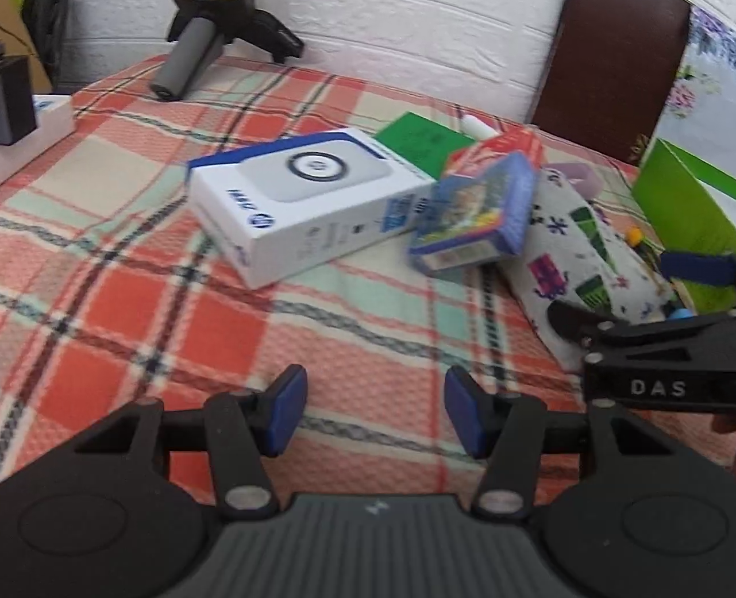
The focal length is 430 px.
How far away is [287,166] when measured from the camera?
20.3 cm

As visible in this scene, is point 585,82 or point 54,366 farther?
point 585,82

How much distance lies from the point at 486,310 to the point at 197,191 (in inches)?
6.15

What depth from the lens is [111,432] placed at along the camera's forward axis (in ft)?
0.255

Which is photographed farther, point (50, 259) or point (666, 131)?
point (666, 131)

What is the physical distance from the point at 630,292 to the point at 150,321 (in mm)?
237

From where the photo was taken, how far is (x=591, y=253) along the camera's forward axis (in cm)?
20.4

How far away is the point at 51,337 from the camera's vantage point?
14.2 cm

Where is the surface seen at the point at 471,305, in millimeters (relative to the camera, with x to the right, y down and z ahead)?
(52, 4, 211)

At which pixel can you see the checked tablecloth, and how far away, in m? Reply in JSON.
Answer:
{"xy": [155, 273], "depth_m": 0.179}

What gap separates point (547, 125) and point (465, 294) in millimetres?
365

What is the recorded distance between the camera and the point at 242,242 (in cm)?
17.1

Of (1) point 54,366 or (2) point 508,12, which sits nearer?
(1) point 54,366

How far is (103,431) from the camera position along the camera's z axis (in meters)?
0.076

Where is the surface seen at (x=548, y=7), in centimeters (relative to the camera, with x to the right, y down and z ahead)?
(20.9, -33.4, 37.6)

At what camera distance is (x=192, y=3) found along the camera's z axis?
0.309m

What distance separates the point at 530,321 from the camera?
0.692ft

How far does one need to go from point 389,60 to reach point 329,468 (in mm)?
466
